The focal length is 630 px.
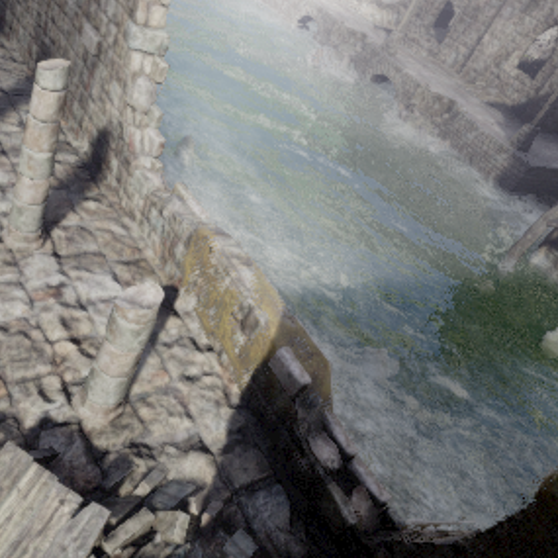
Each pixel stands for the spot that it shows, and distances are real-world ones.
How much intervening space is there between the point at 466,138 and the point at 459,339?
1569cm

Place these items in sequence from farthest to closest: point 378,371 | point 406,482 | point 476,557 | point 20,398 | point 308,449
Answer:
point 378,371 > point 406,482 > point 308,449 > point 20,398 > point 476,557

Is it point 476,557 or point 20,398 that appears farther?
point 20,398

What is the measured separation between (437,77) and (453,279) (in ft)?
59.6

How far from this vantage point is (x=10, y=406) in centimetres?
788

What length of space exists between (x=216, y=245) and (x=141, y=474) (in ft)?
12.8

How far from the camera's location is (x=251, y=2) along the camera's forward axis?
1699 inches

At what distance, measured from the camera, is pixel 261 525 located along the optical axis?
27.4 ft

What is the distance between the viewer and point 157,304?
7288mm

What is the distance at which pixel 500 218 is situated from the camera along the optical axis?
2976 centimetres

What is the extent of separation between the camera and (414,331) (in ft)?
65.4

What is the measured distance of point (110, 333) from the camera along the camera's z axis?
7.48 m

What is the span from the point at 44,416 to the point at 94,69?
25.9 feet

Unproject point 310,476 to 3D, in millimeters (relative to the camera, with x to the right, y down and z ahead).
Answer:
(362, 2771, 8995)

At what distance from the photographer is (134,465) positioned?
810 centimetres

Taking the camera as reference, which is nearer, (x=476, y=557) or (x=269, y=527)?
(x=476, y=557)

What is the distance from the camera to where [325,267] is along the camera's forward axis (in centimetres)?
2099

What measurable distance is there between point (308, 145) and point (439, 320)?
35.5 ft

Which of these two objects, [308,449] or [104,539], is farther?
[308,449]

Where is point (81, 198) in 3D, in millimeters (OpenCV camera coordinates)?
(-3998, -1613, 12061)

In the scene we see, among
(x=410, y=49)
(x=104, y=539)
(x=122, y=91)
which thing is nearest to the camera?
(x=104, y=539)

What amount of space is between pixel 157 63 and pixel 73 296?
4857mm

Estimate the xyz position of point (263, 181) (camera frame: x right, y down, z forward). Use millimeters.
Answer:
(-775, -3693, 24087)
